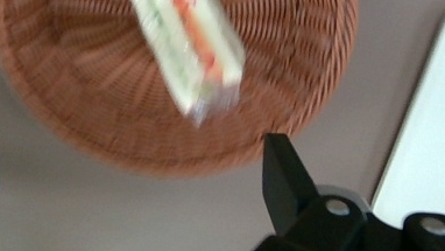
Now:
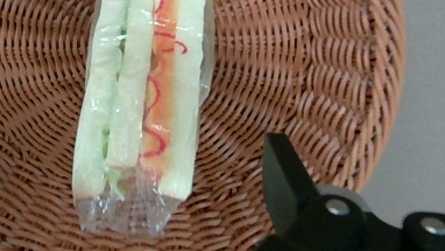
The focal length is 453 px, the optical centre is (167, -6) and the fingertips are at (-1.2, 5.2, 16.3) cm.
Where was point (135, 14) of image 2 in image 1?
out of view
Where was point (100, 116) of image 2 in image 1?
[173, 64]
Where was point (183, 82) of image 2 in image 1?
[203, 19]
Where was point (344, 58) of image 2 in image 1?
out of view
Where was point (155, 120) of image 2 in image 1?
[201, 49]
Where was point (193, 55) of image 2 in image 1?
[200, 1]
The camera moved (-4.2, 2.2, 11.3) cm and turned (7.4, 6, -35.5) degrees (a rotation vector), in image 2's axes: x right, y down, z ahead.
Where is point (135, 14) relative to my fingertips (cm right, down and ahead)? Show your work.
Same point in image 1: out of view, so can't triangulate
Depth ≈ 20.1 cm
Right of the camera = (x - centre x) × depth / focal length = (135 - 167) × 20.1 / 453 = -1.4 cm
Down from the camera = (y - centre y) × depth / focal length = (14 - (-6)) × 20.1 / 453 = 0.9 cm
From the fingertips = (right, down, depth) - fingertips = (-1.4, 0.9, 20.1) - (-1.2, 5.2, 16.3) = (-0.2, -4.3, 3.8) cm
Is that point where the fingertips would close? no
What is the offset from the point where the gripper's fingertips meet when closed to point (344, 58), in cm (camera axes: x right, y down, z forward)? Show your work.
Same point in image 1: out of view, so can't triangulate
Depth ≈ 25.3 cm
Right of the camera = (x - centre x) × depth / focal length = (344 - 167) × 25.3 / 453 = 9.9 cm
Down from the camera = (y - centre y) × depth / focal length = (58 - (-6)) × 25.3 / 453 = 3.6 cm
From the fingertips = (right, down, depth) - fingertips = (9.9, 3.6, 25.3) - (-1.2, 5.2, 16.3) = (11.1, -1.6, 9.0) cm
Is that point where the fingertips would close? no
